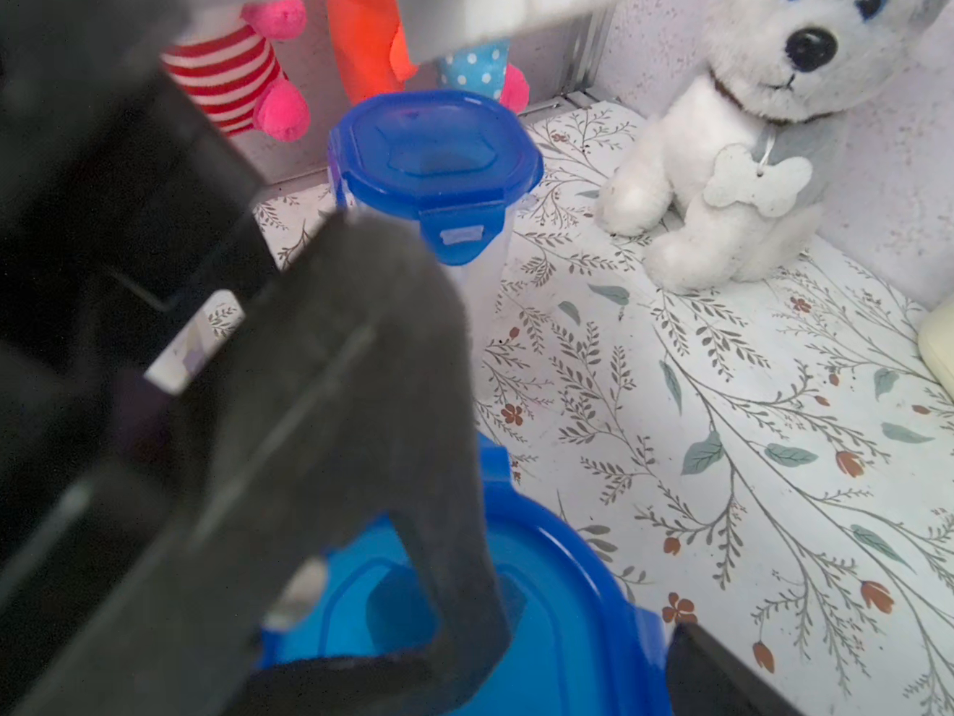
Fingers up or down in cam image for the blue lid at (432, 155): Up.
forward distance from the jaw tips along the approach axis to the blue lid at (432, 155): 5.8 inches.
